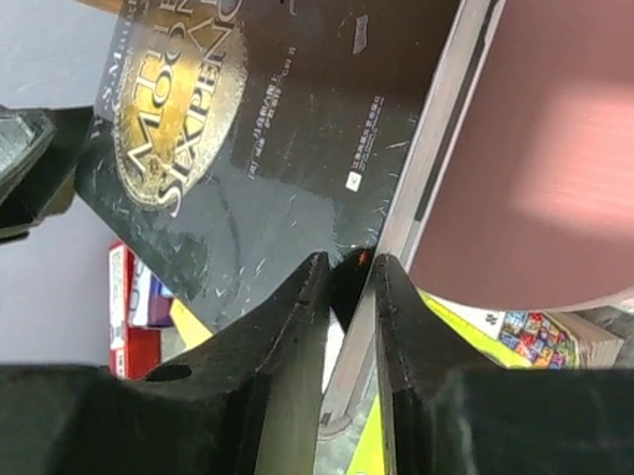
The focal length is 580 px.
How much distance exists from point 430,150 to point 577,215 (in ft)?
0.135

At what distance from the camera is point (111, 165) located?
0.904ft

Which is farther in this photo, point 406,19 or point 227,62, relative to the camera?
point 227,62

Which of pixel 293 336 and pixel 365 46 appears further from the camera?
pixel 365 46

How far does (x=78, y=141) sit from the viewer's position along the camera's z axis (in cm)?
31.7

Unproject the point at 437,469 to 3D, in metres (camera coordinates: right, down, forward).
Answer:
(0.008, 0.015, 0.038)

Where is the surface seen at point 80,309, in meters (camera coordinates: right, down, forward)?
(-0.299, 0.090, 0.773)

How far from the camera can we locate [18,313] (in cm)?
73.0

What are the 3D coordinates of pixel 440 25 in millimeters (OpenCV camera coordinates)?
(30, -51, 135)

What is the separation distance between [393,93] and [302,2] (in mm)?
54

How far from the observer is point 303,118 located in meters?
0.169

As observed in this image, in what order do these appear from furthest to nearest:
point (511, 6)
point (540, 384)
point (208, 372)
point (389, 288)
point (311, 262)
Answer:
point (511, 6), point (311, 262), point (389, 288), point (208, 372), point (540, 384)

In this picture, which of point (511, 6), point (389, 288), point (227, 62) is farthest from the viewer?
point (227, 62)

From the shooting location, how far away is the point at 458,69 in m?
0.140

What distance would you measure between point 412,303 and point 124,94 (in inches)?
8.32

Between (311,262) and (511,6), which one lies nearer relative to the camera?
(311,262)

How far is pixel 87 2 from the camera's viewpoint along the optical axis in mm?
359

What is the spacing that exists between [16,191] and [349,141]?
0.246m

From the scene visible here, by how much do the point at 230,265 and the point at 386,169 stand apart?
7.0 cm

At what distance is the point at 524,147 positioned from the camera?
155 millimetres

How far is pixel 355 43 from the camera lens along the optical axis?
15.6 cm

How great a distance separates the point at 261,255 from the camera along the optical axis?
0.586 ft

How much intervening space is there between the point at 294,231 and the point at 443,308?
0.231m
